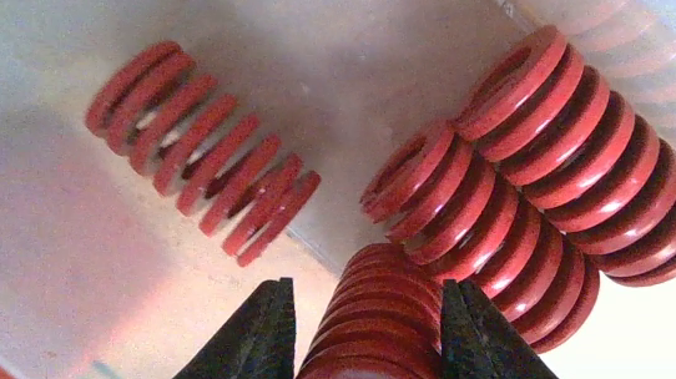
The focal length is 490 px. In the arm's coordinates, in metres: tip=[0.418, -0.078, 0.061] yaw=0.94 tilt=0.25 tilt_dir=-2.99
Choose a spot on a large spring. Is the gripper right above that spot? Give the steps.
Large spring: at (375, 337)
Going straight down, the gripper lands at: (369, 301)
Offset right in the image ≈ 0.004 m
Offset up in the image ≈ 0.002 m
Image right, in the arm's axes = (cos(yaw), sin(yaw)) = (cos(0.94), sin(0.94)) = (0.590, 0.808)
Image up, in the arm's axes = (-sin(yaw), cos(yaw)) = (-0.808, 0.590)
Move = offset right × image right + offset up × image up = 0.004 × (0.590, 0.808) + 0.002 × (-0.808, 0.590) = (0.001, 0.004) m
Goal = tip + move = (0.418, -0.078) + (0.001, 0.004) = (0.419, -0.074) m
Length of the move = √(0.001² + 0.004²) = 0.004 m
Lined up (within 0.02 m)? 0.004 < 0.02, so yes
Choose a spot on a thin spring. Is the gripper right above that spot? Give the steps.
Thin spring: at (201, 152)
Going straight down, the gripper lands at: (369, 301)
Offset right in the image ≈ -0.042 m
Offset up in the image ≈ 0.023 m
Image right, in the arm's axes = (cos(yaw), sin(yaw)) = (cos(0.94), sin(0.94)) = (0.590, 0.808)
Image up, in the arm's axes = (-sin(yaw), cos(yaw)) = (-0.808, 0.590)
Move = offset right × image right + offset up × image up = -0.042 × (0.590, 0.808) + 0.023 × (-0.808, 0.590) = (-0.043, -0.020) m
Goal = tip + move = (0.418, -0.078) + (-0.043, -0.020) = (0.375, -0.098) m
Length of the move = √((-0.043)² + (-0.020)²) = 0.047 m
Lined up (within 0.02 m)? 0.047 ≥ 0.02, so no
